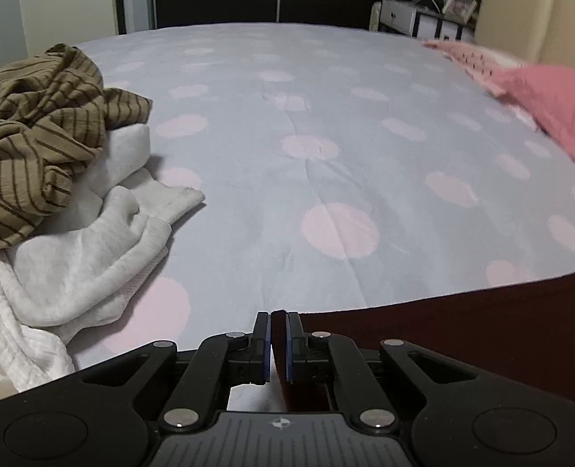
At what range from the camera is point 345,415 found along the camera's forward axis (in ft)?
0.20

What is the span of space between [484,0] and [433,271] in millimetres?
1611

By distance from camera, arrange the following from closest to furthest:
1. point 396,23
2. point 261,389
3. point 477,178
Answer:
point 261,389, point 477,178, point 396,23

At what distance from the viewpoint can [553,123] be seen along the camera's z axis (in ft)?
1.88

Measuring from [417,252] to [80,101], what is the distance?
32.4 cm

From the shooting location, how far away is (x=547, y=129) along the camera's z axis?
0.59 m

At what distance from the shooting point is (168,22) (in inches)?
68.74

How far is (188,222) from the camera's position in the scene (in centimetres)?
28.7

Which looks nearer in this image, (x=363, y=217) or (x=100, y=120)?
(x=100, y=120)

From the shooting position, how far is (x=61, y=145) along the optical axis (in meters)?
0.20

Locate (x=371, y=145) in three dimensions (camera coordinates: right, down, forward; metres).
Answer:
(0.110, -0.115, 0.418)

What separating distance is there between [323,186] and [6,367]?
315mm

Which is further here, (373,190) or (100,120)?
(373,190)

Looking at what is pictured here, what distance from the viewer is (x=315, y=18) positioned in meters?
1.84

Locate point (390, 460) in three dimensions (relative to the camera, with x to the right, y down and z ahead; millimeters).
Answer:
(18, 39, 46)

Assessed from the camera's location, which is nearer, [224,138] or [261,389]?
[261,389]

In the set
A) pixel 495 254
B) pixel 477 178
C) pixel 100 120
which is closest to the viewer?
pixel 100 120

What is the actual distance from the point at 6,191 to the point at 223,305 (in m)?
0.18

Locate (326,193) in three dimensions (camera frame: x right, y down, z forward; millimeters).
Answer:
(39, -41, 334)

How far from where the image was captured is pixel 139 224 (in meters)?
0.24

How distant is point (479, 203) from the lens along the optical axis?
35.2 centimetres

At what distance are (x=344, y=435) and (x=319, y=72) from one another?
27.27 inches

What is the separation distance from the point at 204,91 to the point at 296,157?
0.26m
